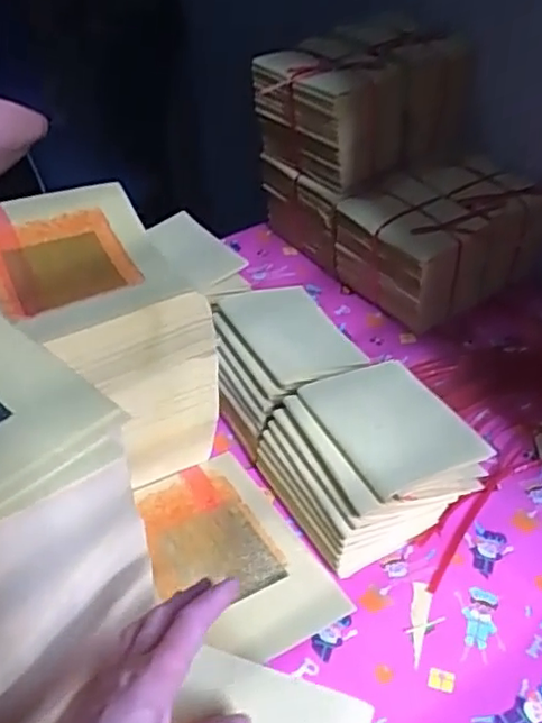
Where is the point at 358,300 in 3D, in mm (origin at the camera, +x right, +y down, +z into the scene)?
(117, -81, 974)

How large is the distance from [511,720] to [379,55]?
0.76 m

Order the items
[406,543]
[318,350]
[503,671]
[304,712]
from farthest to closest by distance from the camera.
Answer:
1. [318,350]
2. [406,543]
3. [503,671]
4. [304,712]

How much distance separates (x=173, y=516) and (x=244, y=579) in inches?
3.96

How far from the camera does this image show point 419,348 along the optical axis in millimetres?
896

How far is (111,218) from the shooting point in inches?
29.57

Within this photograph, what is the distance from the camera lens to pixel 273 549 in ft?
2.28

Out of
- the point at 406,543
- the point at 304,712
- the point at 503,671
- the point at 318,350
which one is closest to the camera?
the point at 304,712

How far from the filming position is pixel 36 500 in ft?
1.30

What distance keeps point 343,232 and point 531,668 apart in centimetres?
55.8

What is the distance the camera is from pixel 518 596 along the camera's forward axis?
2.132 feet

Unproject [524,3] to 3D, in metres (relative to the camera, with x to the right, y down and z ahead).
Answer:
(0.303, -0.426, 0.882)

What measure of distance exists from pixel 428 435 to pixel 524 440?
17.1cm

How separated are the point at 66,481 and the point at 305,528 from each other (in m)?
0.35

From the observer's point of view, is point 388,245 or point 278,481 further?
point 388,245

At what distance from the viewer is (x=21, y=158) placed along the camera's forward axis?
0.86 m

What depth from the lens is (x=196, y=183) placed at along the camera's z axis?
1522 mm

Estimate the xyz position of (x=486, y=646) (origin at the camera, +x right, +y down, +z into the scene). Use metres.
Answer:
(0.186, 0.245, 0.615)

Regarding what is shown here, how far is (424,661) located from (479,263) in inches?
19.34

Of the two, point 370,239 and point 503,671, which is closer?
point 503,671

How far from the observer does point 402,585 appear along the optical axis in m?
0.66

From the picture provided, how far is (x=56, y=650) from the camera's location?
48.2 centimetres

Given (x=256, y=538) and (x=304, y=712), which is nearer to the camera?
(x=304, y=712)
